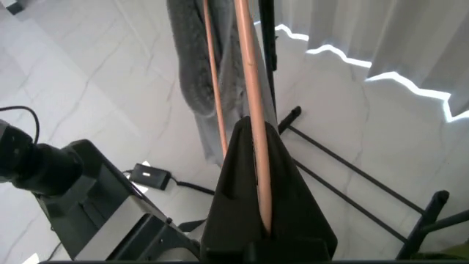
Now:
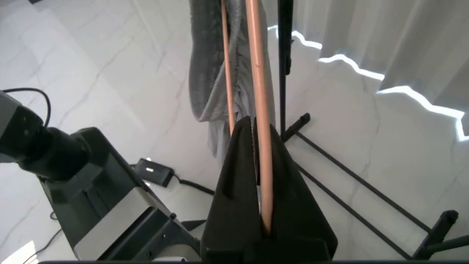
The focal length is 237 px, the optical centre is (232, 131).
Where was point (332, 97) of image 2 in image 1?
[321, 88]
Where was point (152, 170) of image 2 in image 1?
[149, 174]
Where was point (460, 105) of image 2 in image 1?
[446, 87]
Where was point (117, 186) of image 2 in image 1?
[112, 196]
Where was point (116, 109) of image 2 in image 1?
[108, 116]
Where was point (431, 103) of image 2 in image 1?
[418, 87]
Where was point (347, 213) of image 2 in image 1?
[343, 202]
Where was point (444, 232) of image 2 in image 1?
[436, 213]
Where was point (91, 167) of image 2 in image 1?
[84, 179]
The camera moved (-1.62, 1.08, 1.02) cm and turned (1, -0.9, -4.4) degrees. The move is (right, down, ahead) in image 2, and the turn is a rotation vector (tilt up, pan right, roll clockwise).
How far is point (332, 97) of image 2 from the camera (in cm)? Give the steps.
Match in image 1: (321, 88)
Lens distortion: small
Without the rotation = (321, 88) rotated by (-1, 0.9, 4.4) degrees = (328, 99)
Parallax in x = 328 − 332 = -4 px, too small to triangulate
Depth by eye ≈ 133.2 cm
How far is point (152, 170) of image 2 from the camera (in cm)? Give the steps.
Match in image 1: (149, 174)
Lens distortion: small
Without the rotation = (149, 174) rotated by (-1, 0.9, 4.4) degrees = (150, 172)
Parallax in x = 150 − 152 = -2 px, too small to triangulate
Depth by eye ≈ 120.3 cm
